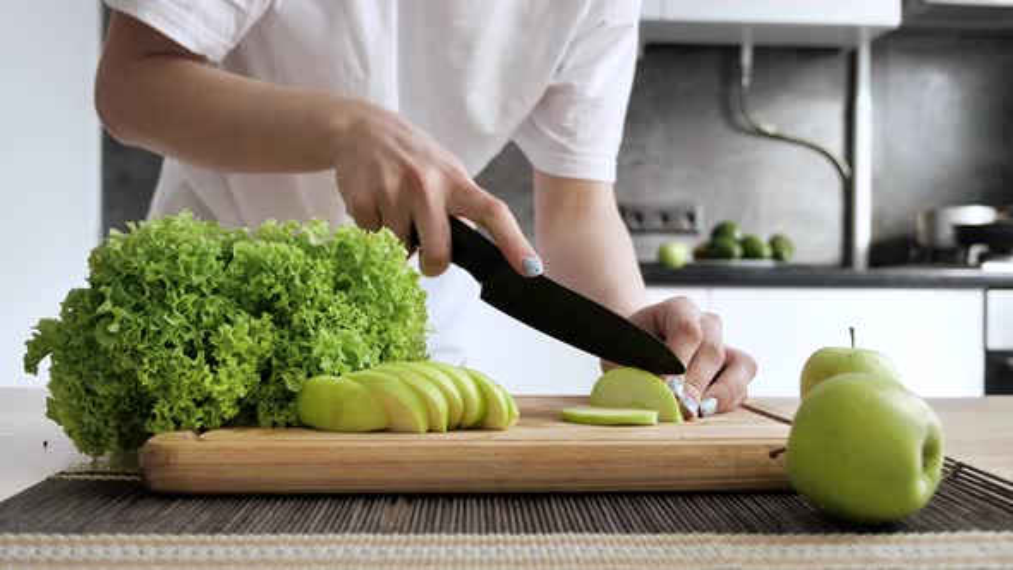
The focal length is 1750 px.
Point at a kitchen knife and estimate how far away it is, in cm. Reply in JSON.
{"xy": [557, 308], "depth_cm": 124.5}
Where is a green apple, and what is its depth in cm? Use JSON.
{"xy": [866, 448], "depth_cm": 92.8}
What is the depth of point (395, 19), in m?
1.557
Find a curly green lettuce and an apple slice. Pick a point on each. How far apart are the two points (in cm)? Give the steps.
Curly green lettuce: pixel (220, 327), depth ≈ 105.7 cm
Apple slice: pixel (610, 416), depth ≈ 111.5 cm
Offset across the image ≈ 24.6 cm
Depth offset = 111.5 - 105.7 = 5.8 cm
Total distance = √(offset across the image² + depth offset²) = √(24.6² + 5.8²) = 25.3 cm
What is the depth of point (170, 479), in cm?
99.5
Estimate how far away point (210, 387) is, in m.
1.049
